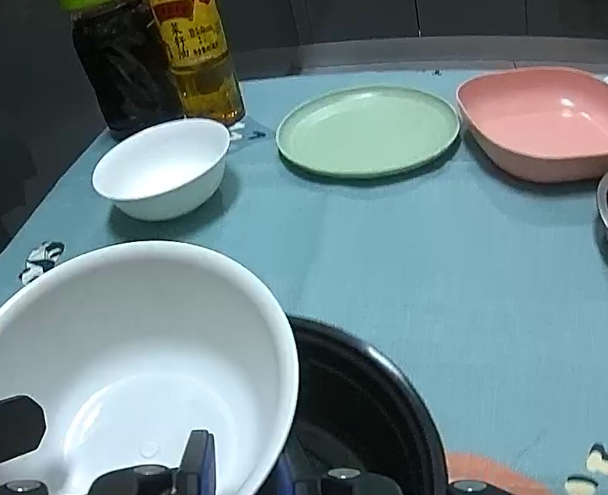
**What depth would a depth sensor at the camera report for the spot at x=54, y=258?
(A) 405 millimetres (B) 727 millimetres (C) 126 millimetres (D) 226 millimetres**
(A) 405 millimetres

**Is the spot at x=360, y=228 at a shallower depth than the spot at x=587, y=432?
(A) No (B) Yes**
(A) No

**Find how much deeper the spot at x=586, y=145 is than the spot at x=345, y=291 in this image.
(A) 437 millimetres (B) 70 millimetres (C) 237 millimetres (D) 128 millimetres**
(B) 70 millimetres

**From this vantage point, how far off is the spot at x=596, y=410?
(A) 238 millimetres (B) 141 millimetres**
(A) 238 millimetres

